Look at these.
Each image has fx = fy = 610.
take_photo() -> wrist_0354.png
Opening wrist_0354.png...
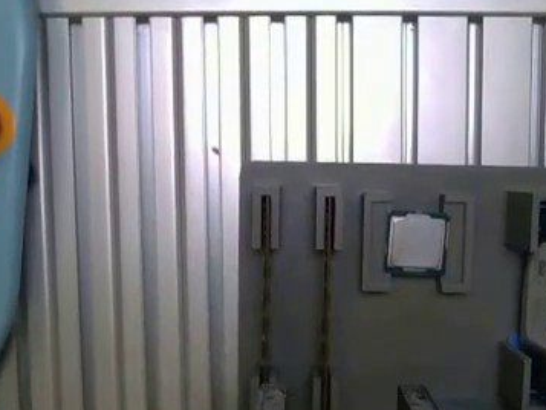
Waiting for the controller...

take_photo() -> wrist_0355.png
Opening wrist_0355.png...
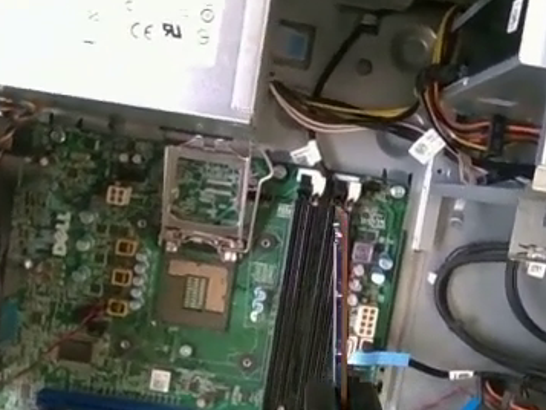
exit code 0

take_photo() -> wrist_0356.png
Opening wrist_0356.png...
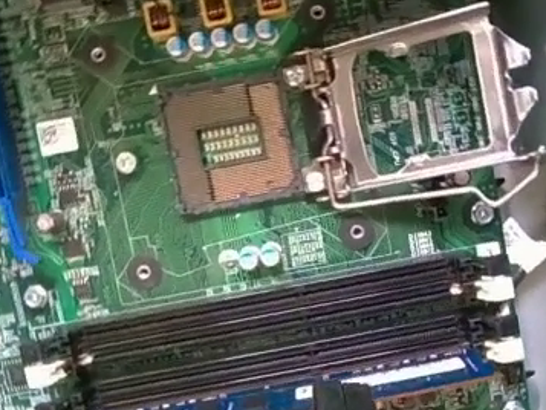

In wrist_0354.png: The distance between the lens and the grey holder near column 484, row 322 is 14.2 inches.
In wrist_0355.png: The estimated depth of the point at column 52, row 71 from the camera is 8.6 inches.
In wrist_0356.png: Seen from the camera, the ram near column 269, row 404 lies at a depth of 7.5 inches.
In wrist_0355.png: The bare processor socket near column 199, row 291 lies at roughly 14.4 inches from the camera.
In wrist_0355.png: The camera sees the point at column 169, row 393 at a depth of 14.6 inches.
